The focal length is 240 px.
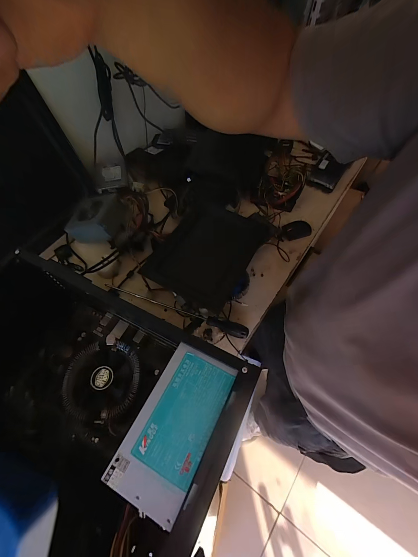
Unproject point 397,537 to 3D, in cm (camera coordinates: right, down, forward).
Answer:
(71.4, 98.3, 91.8)

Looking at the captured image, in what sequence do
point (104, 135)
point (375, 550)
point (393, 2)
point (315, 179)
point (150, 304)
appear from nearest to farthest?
point (393, 2), point (150, 304), point (104, 135), point (315, 179), point (375, 550)

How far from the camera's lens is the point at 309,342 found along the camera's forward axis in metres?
0.340

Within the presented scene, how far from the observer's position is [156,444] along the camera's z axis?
21.3 centimetres

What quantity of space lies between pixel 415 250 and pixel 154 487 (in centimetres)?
28.4

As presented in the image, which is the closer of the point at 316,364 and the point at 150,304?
the point at 316,364

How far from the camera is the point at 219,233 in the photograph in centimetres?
67.8

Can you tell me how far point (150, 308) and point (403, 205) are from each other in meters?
0.541

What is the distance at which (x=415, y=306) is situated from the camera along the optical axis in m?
0.192

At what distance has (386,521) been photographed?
3.067 feet

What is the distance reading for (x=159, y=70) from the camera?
0.494 ft

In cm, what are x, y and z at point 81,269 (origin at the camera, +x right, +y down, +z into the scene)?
(-34.8, -2.4, 66.1)

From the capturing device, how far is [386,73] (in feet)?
0.621

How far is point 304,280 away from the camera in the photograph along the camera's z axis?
44.0cm

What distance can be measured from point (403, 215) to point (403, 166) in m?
0.043

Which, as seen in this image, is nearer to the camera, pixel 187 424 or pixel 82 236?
pixel 187 424

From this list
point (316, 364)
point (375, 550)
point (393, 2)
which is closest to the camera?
point (393, 2)

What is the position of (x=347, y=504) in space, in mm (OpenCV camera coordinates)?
(565, 923, 985)

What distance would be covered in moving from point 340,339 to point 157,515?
237mm

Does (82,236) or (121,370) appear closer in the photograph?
(121,370)

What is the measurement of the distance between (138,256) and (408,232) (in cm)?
59.5

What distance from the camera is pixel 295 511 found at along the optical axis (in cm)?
99.0

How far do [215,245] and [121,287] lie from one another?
0.274 m
